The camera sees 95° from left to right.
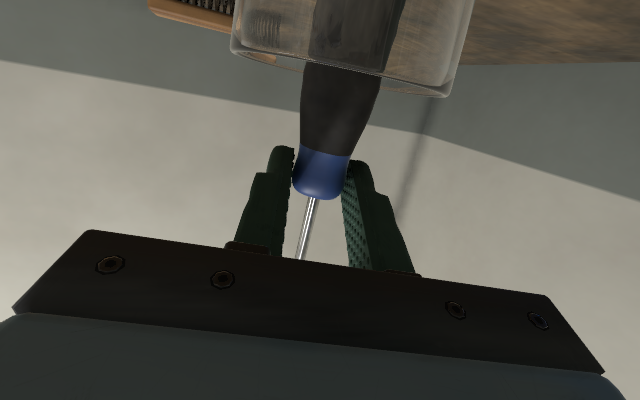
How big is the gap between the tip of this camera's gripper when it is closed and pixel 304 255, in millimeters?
48

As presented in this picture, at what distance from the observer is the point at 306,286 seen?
2.41 inches

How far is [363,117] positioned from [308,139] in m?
0.024

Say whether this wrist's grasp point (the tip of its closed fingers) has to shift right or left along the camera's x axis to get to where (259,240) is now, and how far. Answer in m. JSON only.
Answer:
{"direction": "left", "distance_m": 0.017}

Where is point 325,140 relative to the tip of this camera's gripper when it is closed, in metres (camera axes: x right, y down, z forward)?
(0.003, -0.009, -0.030)

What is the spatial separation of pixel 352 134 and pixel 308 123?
19 mm

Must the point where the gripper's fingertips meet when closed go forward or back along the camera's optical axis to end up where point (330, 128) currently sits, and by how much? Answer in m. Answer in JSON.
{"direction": "back", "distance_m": 0.033}

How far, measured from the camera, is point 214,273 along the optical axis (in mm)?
59

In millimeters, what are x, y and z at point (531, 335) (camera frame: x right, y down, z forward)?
(46, 29, 64)

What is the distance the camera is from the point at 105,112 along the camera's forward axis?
54.4cm

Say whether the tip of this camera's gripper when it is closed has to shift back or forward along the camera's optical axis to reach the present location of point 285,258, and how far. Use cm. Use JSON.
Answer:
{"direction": "back", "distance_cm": 8.5}

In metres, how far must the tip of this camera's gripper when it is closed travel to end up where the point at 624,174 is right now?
0.472

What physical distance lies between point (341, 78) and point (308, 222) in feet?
0.239

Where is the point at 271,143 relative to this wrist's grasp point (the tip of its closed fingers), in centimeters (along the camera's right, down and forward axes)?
(-10.8, -11.2, 50.9)

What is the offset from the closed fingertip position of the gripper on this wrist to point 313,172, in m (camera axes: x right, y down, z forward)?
(-0.002, 0.003, -0.022)

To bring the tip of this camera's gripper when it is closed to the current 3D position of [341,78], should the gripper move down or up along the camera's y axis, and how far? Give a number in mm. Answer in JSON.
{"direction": "up", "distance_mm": 29}

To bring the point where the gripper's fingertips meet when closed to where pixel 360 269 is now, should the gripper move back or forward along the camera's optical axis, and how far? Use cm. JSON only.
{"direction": "back", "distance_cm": 8.3}

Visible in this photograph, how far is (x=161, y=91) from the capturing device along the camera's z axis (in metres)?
0.558

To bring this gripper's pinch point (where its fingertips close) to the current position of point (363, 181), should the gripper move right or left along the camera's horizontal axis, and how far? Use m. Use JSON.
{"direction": "right", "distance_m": 0.020}

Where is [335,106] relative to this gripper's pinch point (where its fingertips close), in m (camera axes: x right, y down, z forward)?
(0.007, -0.021, -0.038)
